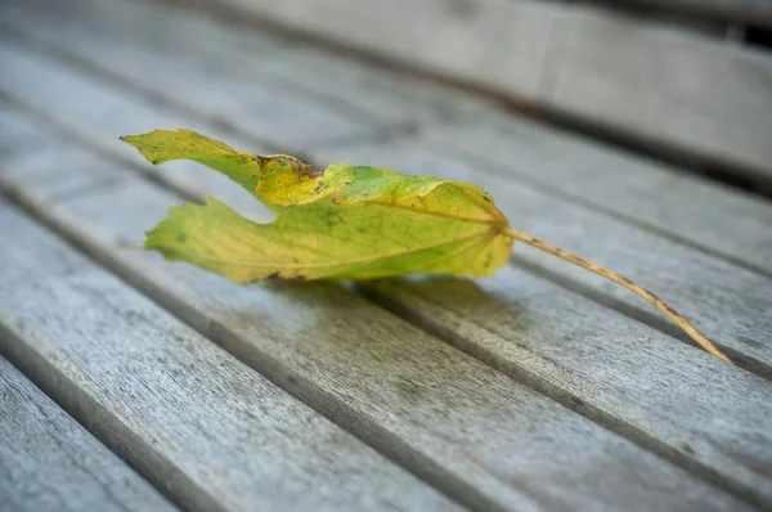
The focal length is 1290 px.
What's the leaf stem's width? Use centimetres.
0.2
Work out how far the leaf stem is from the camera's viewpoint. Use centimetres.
33.1
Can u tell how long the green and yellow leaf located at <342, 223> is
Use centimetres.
16.7
